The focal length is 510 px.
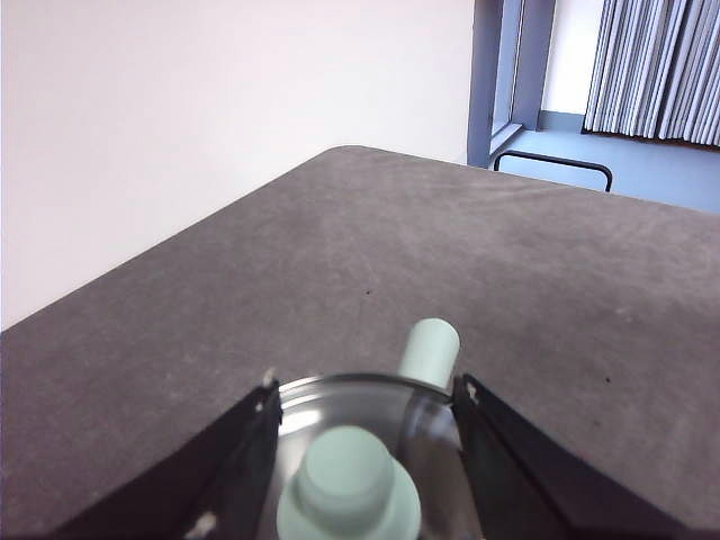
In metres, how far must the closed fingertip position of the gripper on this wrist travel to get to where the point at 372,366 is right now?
0.350

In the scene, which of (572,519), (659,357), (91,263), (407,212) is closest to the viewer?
(572,519)

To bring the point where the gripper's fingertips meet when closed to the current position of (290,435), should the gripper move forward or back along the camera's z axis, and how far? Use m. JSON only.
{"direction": "forward", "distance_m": 0.099}

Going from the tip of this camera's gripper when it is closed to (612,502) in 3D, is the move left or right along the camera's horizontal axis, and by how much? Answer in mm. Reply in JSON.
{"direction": "right", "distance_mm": 33}

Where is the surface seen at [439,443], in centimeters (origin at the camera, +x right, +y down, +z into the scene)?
(3.1, 7.6, 22.3)

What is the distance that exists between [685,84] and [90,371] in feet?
10.531

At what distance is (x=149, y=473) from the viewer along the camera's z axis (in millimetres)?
82

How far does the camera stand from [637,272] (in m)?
0.576

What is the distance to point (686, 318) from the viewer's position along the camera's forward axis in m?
0.508

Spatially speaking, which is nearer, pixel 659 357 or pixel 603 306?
pixel 659 357

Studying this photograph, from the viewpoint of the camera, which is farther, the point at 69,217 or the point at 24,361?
the point at 69,217

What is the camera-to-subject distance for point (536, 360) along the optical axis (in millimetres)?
468

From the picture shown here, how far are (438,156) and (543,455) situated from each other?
1352 mm

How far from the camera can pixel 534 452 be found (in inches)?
3.33

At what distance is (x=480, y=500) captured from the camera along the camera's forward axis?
0.338 feet

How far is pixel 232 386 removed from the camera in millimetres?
452

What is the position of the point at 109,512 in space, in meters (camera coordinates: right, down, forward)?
(-0.036, 0.034, 0.072)

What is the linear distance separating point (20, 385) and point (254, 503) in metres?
0.464

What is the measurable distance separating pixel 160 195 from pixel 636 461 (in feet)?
1.918

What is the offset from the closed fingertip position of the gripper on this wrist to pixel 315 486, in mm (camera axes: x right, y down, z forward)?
(-18, 39, 40)

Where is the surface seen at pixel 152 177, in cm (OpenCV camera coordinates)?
(-26.6, -11.5, 63.3)

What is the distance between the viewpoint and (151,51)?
0.591 meters

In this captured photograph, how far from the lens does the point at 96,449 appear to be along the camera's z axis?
400 millimetres

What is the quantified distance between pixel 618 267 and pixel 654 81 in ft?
9.191

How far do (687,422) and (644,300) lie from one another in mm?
159

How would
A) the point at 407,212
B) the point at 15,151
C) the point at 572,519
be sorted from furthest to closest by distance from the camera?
the point at 407,212, the point at 15,151, the point at 572,519

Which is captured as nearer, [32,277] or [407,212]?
[32,277]
